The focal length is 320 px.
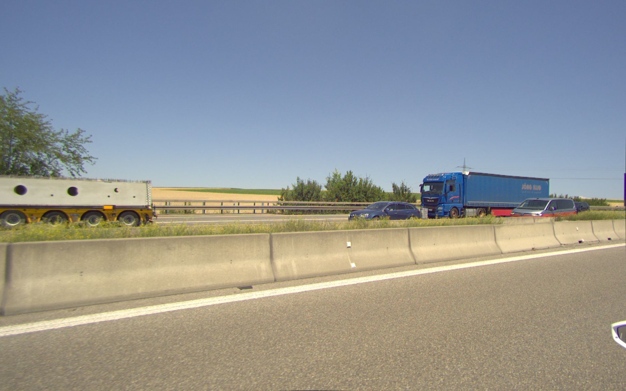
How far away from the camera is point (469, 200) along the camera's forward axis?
1098 inches

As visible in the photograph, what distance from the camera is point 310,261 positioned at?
6.13 m

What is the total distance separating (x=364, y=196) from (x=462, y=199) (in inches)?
451

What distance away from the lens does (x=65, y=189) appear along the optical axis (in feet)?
45.0

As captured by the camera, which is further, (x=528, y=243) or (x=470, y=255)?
(x=528, y=243)

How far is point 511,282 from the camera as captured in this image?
5712mm

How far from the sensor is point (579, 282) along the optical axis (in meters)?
5.88

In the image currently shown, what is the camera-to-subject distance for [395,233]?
292 inches

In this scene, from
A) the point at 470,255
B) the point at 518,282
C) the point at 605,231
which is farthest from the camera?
the point at 605,231

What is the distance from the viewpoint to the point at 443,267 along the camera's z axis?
6.88 meters

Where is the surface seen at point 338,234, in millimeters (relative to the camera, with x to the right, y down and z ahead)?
(476, 725, 6598)

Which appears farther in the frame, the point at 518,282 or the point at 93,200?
the point at 93,200

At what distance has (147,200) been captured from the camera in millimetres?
15259

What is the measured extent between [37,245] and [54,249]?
19cm

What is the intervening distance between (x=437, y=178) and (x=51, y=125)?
110ft

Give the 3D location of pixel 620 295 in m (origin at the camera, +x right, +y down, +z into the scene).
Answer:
(4.83, 1.48, 5.08)

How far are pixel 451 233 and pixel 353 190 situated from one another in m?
27.9

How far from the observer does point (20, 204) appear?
13.7 m

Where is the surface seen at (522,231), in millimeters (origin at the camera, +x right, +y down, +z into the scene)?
(6615, 1047, 10260)

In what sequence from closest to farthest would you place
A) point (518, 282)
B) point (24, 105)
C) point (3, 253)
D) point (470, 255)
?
1. point (3, 253)
2. point (518, 282)
3. point (470, 255)
4. point (24, 105)

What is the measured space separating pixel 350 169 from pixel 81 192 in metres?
27.3

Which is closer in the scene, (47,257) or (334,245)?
(47,257)

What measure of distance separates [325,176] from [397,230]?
2951 centimetres
